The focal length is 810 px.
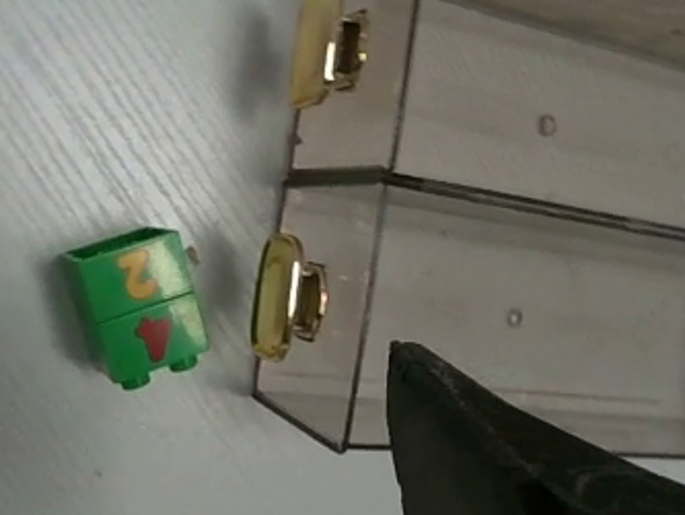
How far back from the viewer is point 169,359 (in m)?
0.23

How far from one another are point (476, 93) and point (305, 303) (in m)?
0.12

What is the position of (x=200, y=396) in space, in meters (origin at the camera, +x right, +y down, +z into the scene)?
(-0.049, 0.048, 0.276)

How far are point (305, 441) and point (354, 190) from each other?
10.6 cm

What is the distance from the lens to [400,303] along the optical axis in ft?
1.03

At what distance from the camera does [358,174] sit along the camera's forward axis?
0.784 ft

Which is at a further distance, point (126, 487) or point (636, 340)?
point (636, 340)

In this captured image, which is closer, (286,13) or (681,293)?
(286,13)

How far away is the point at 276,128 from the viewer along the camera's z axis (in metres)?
0.28

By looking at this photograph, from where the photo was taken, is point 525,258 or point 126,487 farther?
point 525,258

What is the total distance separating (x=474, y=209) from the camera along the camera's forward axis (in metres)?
0.33

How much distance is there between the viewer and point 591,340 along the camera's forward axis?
36.1 cm

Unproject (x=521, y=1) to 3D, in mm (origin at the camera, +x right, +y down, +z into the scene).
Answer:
(67, -97, 321)

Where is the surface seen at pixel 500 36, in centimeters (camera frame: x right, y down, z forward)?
(6.0, -8.6, 32.7)

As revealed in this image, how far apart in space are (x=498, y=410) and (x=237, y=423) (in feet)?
0.62

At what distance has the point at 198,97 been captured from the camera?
268 millimetres

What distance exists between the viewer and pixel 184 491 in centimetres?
27.6

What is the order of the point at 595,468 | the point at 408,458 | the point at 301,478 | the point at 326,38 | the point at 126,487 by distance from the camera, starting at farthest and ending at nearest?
the point at 301,478 → the point at 126,487 → the point at 326,38 → the point at 408,458 → the point at 595,468

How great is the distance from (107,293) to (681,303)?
27.1cm

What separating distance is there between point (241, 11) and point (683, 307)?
24.1 centimetres

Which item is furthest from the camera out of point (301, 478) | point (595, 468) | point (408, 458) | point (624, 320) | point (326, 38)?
point (624, 320)

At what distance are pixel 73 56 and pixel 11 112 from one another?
0.087ft

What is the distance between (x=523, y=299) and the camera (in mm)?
342
